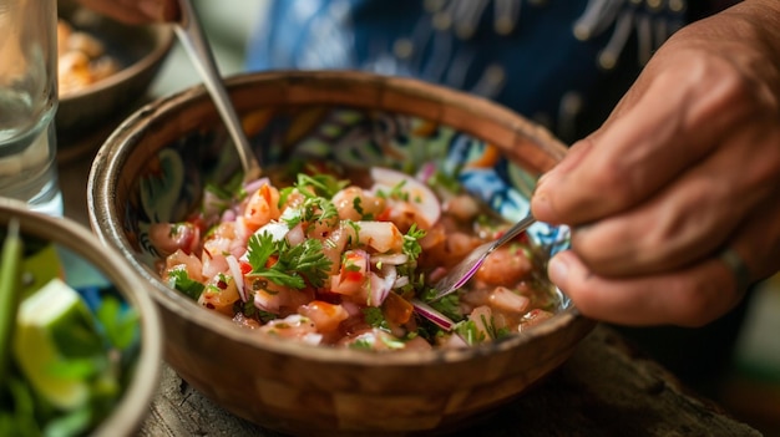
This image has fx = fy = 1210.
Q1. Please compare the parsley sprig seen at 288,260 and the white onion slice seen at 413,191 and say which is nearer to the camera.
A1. the parsley sprig

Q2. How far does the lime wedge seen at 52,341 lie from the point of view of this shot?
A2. roughly 37.5 centimetres

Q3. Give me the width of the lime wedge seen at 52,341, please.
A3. roughly 2.6 centimetres

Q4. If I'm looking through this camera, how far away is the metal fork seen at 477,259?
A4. roughly 51.5 centimetres

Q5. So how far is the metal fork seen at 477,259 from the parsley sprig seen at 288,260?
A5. roughly 8.6 centimetres

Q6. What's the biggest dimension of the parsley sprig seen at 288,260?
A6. roughly 3.3 centimetres

